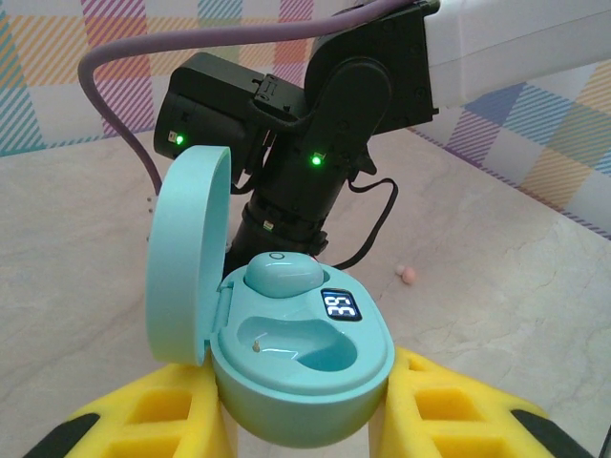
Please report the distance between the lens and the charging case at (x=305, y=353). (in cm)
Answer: It's about 7.9 centimeters away.
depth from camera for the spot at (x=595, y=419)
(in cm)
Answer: Roughly 35.8 centimeters from the viewpoint.
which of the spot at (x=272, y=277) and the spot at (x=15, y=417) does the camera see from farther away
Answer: The farther one is the spot at (x=15, y=417).
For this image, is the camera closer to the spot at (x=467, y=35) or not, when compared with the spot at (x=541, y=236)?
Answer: yes
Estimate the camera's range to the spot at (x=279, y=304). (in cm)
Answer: I'd say 8.7 centimeters.
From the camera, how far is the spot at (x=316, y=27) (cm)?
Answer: Somewhere near 17.5 centimeters.
